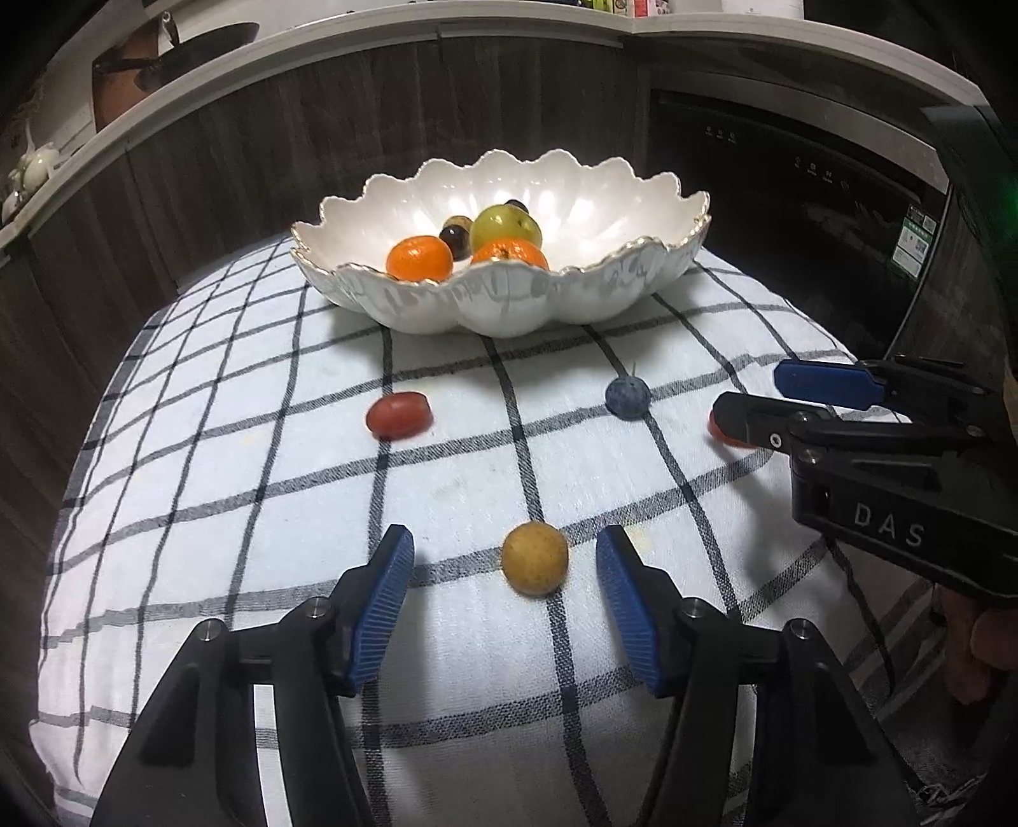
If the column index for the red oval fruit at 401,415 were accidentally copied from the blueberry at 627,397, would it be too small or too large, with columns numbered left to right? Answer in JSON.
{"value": "too large"}
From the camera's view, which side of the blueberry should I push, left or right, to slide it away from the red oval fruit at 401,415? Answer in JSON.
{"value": "left"}
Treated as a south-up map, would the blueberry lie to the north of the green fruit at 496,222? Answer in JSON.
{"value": "yes"}
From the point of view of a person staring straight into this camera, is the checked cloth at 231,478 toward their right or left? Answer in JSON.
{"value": "right"}
